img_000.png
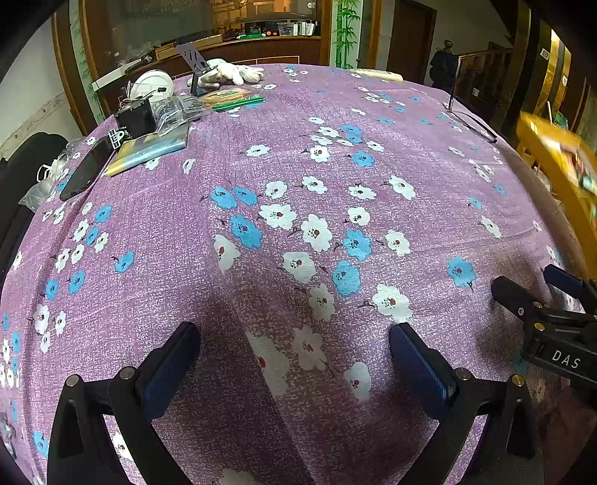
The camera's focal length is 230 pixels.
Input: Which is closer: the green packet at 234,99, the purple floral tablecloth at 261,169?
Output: the purple floral tablecloth
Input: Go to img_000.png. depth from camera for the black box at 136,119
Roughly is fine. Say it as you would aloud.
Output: two hundred nineteen millimetres
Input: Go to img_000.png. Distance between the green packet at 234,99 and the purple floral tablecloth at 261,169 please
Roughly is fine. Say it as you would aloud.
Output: one hundred eighty-nine millimetres
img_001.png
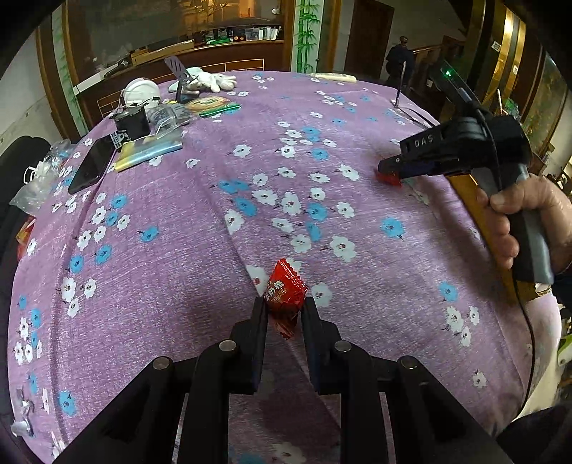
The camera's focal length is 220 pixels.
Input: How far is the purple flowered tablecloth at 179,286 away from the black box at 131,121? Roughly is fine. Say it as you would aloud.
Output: three hundred one millimetres
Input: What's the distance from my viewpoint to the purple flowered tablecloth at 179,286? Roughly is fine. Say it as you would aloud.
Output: one hundred fifty-seven millimetres
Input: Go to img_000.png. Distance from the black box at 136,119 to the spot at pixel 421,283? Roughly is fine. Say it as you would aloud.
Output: three hundred seventy-seven millimetres
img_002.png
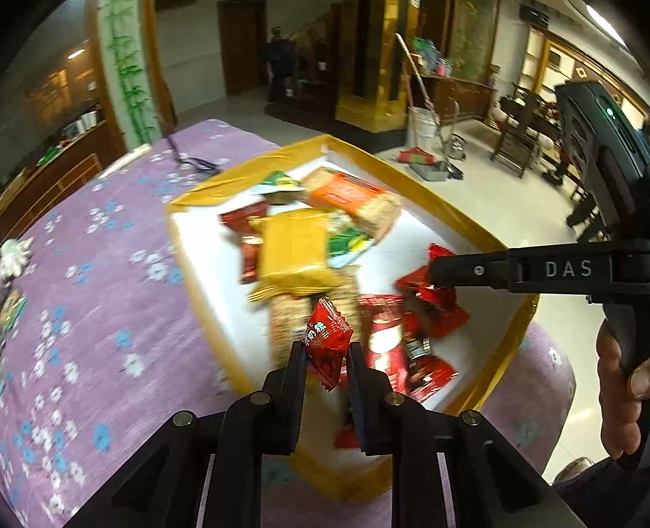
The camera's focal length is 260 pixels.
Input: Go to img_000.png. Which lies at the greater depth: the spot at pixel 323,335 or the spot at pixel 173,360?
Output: the spot at pixel 323,335
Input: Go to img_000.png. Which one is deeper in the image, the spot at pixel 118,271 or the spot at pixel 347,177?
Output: the spot at pixel 347,177
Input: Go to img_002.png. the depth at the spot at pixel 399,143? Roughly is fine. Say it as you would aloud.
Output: two thousand ninety-one millimetres
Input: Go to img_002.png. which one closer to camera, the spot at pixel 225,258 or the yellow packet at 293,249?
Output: the yellow packet at 293,249
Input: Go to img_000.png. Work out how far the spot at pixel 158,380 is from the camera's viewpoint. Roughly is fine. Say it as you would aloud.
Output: sixty-four millimetres
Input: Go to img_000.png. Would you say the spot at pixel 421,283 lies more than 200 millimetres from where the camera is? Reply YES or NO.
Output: NO
